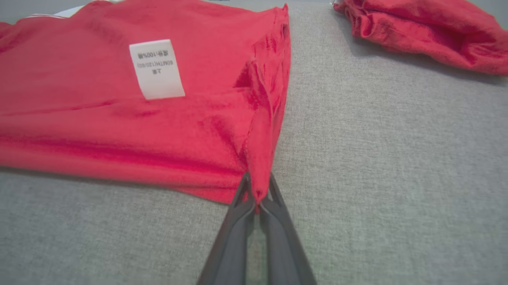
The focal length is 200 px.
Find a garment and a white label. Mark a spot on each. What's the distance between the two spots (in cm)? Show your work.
Garment: at (83, 129), depth ~ 11.8 cm
White label: at (152, 54), depth ~ 10.6 cm
Gap across the image ~ 6.3 cm
Depth gap = 11.8 - 10.6 = 1.2 cm
Distance = sqrt(gap across the image**2 + depth gap**2) = sqrt(6.3**2 + 1.2**2) = 6.4 cm
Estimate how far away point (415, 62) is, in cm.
17.3
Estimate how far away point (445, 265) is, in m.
0.088
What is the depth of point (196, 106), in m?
0.123
